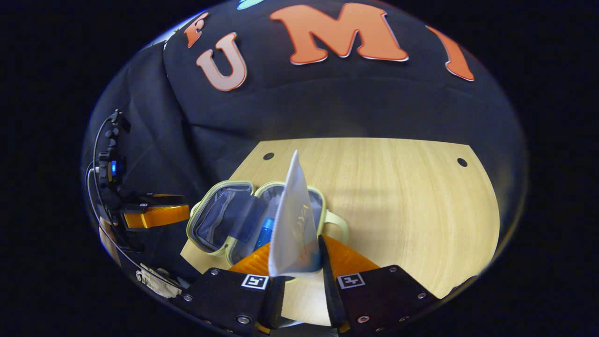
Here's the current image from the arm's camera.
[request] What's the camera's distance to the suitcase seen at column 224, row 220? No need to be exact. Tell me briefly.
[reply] Somewhere near 0.41 m.
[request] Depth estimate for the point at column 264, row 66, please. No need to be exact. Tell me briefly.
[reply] 0.38 m, roughly.
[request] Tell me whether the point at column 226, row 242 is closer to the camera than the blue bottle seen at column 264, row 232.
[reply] yes
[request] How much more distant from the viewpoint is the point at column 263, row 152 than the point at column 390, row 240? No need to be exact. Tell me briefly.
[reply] Approximately 0.45 m.
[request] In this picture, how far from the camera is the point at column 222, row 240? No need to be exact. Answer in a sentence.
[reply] It's about 0.35 m away.
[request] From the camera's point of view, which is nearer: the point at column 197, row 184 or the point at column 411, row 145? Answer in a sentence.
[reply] That's the point at column 411, row 145.
